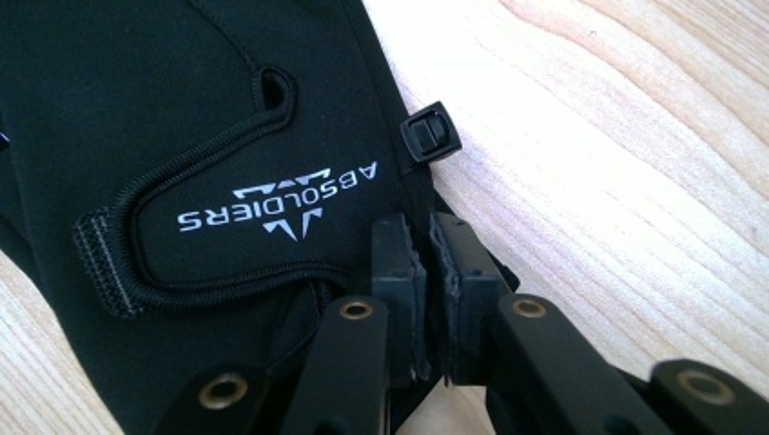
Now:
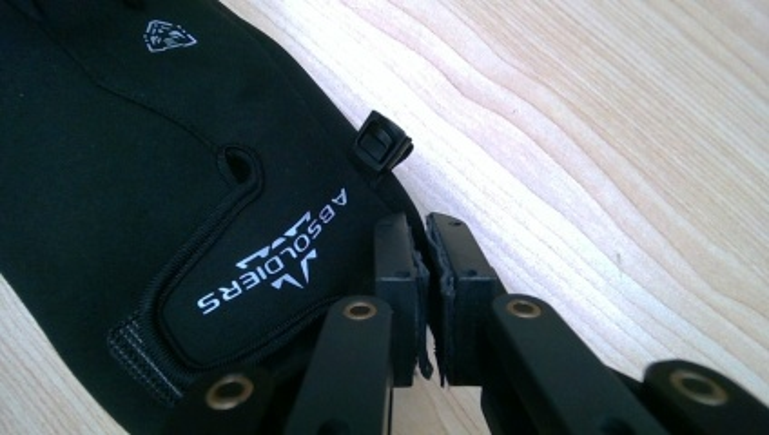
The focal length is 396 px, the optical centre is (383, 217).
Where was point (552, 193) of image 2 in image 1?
[650, 145]
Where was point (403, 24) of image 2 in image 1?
out of view
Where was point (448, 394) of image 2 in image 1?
hidden
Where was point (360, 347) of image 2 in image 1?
on the gripper
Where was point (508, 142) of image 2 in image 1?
[584, 77]
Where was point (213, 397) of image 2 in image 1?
on the gripper
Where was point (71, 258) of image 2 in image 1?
moved
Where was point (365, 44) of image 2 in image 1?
out of view
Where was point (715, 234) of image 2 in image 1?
out of view
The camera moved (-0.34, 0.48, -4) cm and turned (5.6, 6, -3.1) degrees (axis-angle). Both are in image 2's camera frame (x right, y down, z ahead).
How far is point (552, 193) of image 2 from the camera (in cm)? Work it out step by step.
Same point in image 1: (650, 145)
Lens distortion: small
Without the rotation = (650, 145) rotated by (-5.6, -6, 3.1) degrees = (593, 200)
Disparity in x = 593 - 552 = 41 px
Pixels from centre = 593 - 383 = 210 px
Depth = (focal length * move right - pixels from centre * move ahead) / disparity = (396 * (-0.34) - 210 * (-4)) / 41 = (-134.64 - (-840)) / 41 = 705.36 / 41 = 17.2 cm
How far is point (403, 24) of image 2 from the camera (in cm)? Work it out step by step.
Same point in image 1: out of view, so can't triangulate
Depth by eye ≈ 18.2 cm
